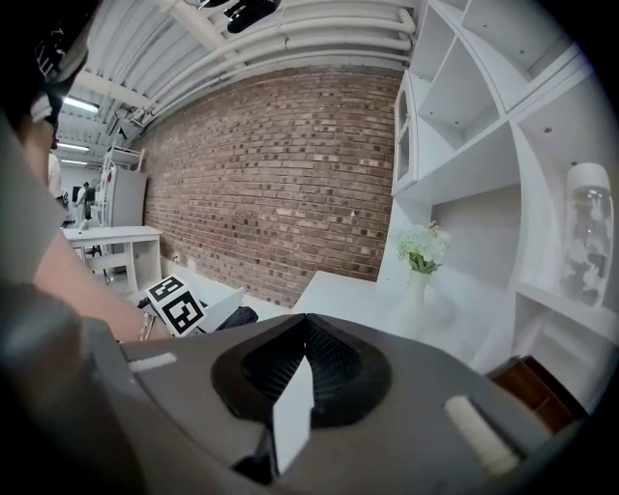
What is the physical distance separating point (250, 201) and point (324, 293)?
85.4 cm

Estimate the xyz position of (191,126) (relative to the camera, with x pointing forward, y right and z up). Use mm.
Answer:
(1153, -1350, 1338)

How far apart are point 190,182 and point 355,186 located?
61.07 inches

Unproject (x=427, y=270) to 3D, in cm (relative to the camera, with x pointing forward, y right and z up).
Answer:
(29.2, 28.9, -7.2)

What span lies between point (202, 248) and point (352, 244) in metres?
1.31

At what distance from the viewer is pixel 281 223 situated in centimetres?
100.7

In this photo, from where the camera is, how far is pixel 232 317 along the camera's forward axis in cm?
28.5

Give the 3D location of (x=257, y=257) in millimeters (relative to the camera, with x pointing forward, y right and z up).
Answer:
(1075, -382, -130)

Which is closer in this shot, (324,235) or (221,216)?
(324,235)

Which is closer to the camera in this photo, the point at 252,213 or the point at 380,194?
the point at 380,194

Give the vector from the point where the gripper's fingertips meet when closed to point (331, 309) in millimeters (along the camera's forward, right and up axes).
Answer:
(356, 87, -182)

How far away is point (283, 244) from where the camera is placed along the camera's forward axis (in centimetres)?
101.7

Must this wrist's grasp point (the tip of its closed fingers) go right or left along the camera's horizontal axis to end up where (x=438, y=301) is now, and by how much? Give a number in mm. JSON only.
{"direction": "right", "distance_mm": 591}

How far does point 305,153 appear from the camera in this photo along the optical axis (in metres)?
0.92

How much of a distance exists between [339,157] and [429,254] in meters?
0.86

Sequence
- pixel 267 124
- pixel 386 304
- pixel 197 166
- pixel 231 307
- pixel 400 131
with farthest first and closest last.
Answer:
pixel 197 166 > pixel 267 124 > pixel 400 131 > pixel 386 304 > pixel 231 307

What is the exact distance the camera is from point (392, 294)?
62.6 centimetres

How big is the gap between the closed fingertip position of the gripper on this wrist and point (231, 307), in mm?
503

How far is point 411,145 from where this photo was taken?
0.45m

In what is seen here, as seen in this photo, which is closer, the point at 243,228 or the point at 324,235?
the point at 324,235

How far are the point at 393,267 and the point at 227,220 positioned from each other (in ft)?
4.04

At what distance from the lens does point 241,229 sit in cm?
108.4

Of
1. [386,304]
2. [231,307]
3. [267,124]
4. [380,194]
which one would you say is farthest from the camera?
[267,124]

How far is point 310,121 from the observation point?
88.8 cm

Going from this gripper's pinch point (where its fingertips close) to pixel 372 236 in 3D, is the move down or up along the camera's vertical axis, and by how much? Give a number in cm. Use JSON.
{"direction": "up", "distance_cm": 8.0}

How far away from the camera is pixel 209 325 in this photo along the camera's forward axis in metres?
0.37

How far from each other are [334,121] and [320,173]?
1.365 feet
